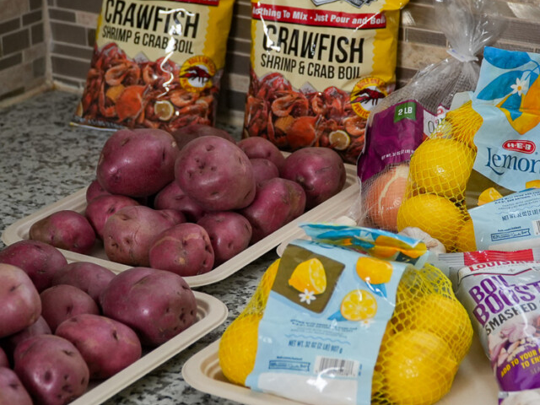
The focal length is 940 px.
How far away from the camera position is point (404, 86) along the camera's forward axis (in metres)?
1.44

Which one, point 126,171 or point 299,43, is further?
point 299,43

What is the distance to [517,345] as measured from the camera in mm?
878

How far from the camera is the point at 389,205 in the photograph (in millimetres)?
1214

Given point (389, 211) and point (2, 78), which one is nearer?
point (389, 211)

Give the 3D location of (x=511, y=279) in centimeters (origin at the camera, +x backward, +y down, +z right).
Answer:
(-96, 8, 25)

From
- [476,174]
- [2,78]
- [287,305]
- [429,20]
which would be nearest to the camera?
[287,305]

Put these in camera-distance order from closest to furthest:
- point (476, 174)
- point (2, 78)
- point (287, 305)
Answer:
point (287, 305)
point (476, 174)
point (2, 78)

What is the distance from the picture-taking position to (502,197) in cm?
114

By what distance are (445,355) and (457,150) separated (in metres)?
0.37

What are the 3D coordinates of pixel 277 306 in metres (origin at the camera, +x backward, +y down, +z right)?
(-0.90, 0.10, 0.01)

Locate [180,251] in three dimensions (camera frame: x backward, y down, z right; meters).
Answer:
(-1.12, 0.06, -0.11)

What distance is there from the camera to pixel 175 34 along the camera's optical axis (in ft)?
5.17

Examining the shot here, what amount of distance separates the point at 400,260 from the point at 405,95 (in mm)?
457

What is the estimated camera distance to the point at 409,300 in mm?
913

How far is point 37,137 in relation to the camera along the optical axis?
65.5 inches

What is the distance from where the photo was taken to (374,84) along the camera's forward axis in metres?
1.46

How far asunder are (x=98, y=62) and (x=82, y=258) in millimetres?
559

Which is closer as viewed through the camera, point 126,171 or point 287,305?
point 287,305

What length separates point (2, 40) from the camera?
1.75m

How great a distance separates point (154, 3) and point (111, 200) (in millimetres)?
472

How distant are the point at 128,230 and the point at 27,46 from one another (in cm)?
78

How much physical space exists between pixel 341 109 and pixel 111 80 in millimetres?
420
